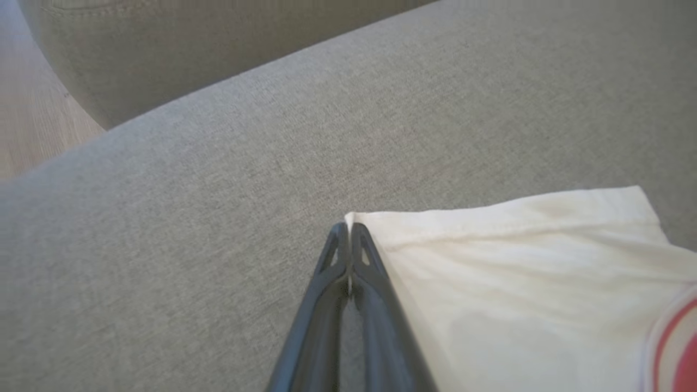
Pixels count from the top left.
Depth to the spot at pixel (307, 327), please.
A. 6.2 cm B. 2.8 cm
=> A
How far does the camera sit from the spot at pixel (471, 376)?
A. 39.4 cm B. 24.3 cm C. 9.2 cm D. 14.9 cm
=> C
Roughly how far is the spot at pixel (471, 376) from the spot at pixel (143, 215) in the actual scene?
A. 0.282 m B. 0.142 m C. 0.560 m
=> B
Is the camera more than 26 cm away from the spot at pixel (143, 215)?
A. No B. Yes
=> A
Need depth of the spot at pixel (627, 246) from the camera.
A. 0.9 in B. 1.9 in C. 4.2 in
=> C
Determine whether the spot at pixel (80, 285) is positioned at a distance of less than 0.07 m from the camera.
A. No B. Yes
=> A
